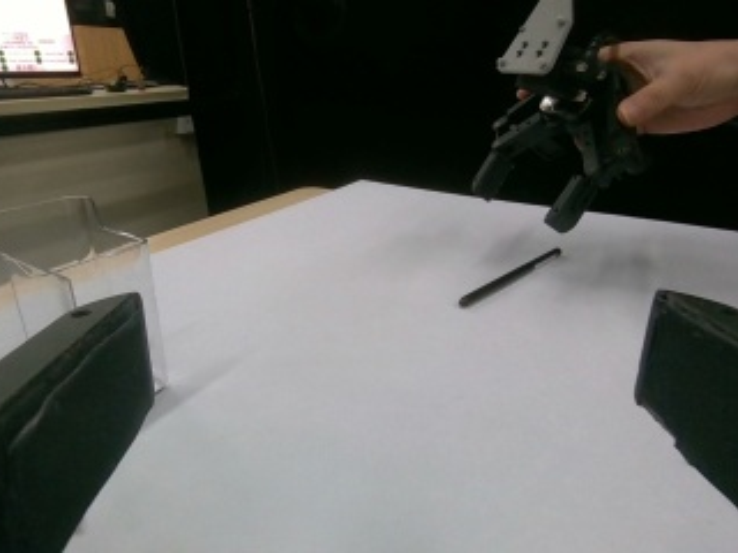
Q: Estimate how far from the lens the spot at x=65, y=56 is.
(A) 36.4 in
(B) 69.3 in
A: B
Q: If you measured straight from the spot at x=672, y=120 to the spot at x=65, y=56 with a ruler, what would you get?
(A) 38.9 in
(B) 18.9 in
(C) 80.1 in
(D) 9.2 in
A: C
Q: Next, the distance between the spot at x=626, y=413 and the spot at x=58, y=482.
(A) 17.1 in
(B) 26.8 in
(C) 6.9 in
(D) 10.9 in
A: D
